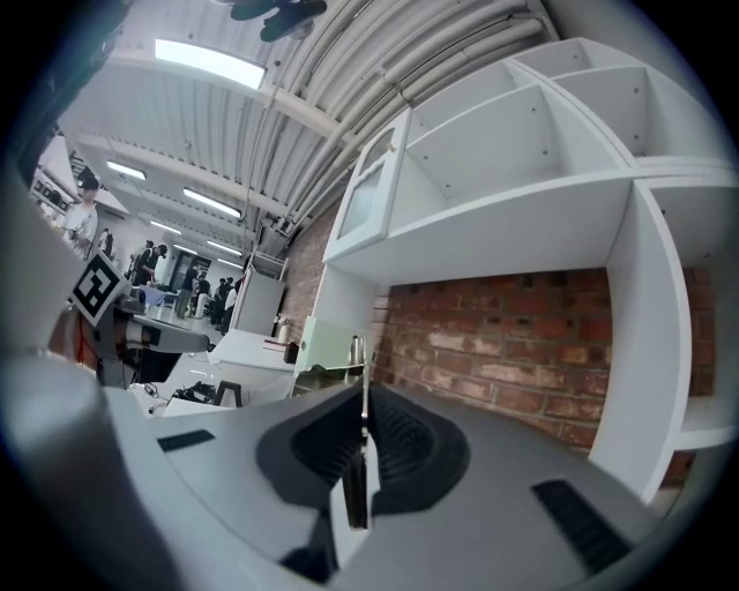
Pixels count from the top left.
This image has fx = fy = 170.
Input: Find the brick wall and give the pixel.
Output: [508, 358]
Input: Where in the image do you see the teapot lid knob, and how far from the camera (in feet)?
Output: I don't see the teapot lid knob anywhere in the frame.
